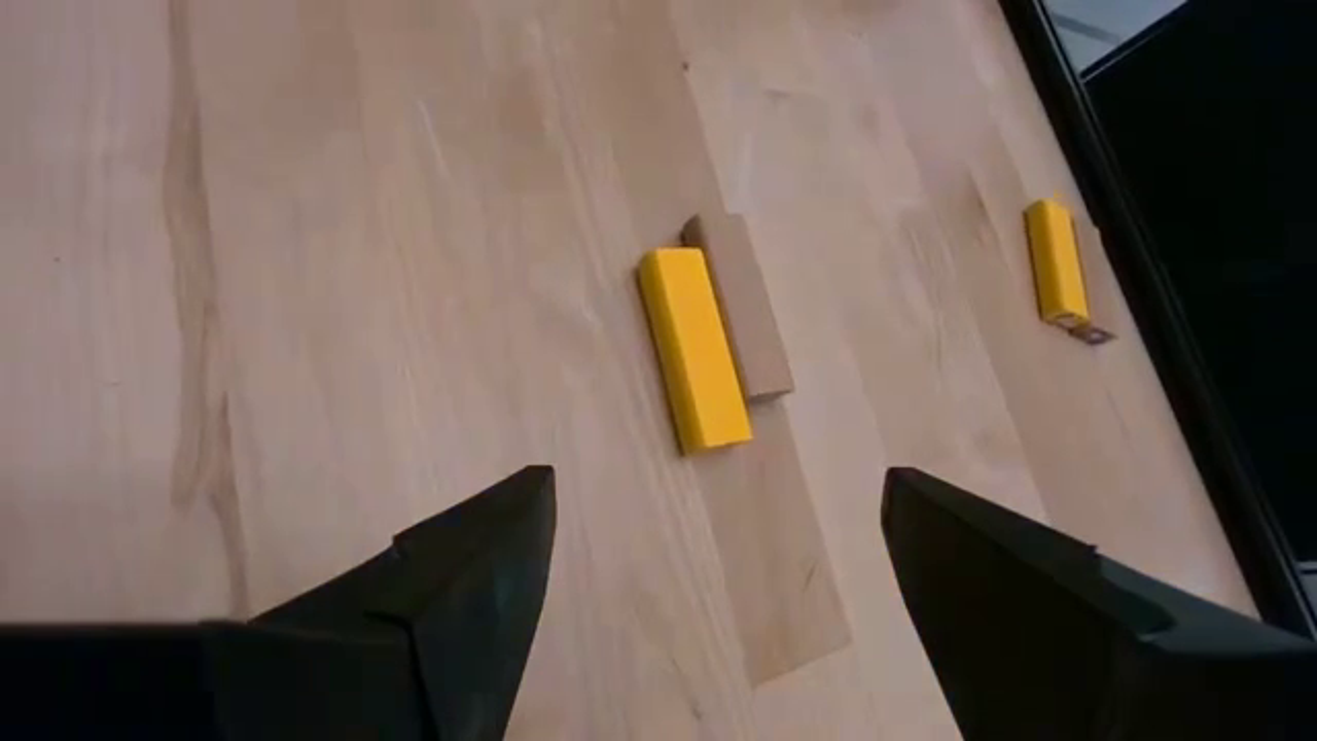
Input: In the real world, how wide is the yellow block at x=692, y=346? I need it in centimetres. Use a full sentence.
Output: The width across the yellow block at x=692, y=346 works out to 3cm.
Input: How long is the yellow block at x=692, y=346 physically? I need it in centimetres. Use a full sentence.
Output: The estimate for the length of the yellow block at x=692, y=346 is 8cm.
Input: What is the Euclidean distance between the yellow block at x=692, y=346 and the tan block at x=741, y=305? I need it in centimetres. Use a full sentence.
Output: The Euclidean distance from the yellow block at x=692, y=346 to the tan block at x=741, y=305 measures 3cm.
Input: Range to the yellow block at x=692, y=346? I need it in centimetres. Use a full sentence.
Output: The range from the camera to the yellow block at x=692, y=346 is 24cm.
